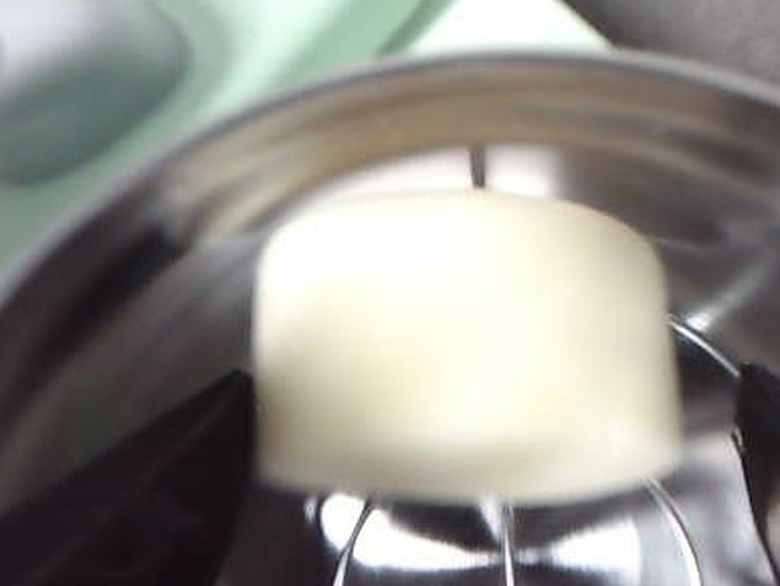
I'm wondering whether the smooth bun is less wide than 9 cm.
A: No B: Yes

B

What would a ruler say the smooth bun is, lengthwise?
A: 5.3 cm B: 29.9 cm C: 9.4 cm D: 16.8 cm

A

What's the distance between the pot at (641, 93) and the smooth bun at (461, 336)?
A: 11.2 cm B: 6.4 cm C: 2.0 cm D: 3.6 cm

D

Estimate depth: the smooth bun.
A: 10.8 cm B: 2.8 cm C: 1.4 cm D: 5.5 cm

A

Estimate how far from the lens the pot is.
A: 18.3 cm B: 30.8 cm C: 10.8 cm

C

